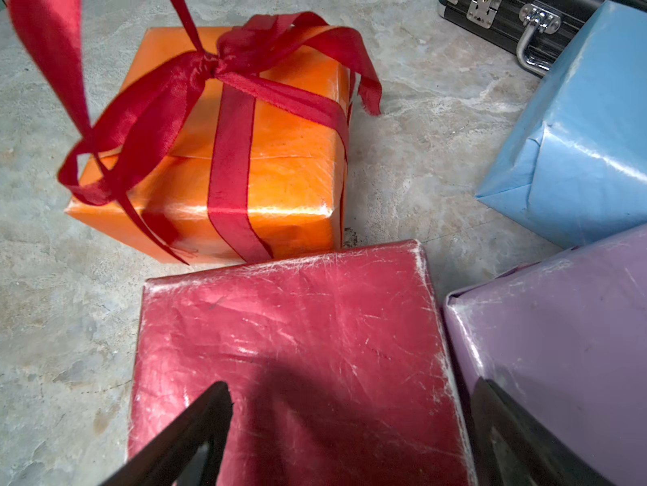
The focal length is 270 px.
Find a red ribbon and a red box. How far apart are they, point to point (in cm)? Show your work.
Red ribbon: pixel (142, 118), depth ~ 12.5 cm
Red box: pixel (318, 333), depth ~ 11.7 cm
Offset in the image plane ~ 12.1 cm
Depth offset = 12.5 - 11.7 = 0.8 cm
Distance = sqrt(offset in the image plane**2 + depth offset**2) = sqrt(12.1**2 + 0.8**2) = 12.1 cm
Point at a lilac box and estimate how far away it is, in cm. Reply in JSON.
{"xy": [595, 331], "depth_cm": 11.6}
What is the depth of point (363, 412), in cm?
10.6
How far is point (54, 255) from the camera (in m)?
0.206
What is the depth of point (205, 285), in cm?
12.3
